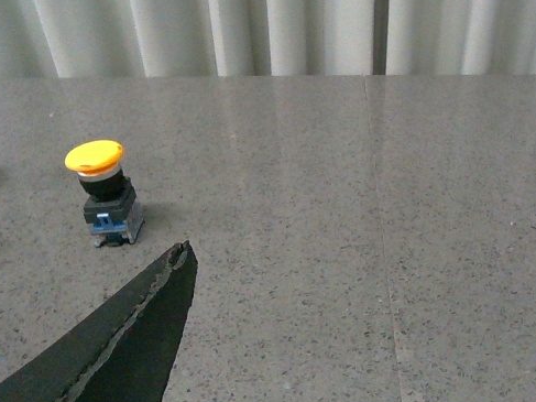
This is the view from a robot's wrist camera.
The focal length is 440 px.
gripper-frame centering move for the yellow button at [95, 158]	17.1 centimeters left / 8.7 centimeters down
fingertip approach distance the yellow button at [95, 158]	19.0 centimeters
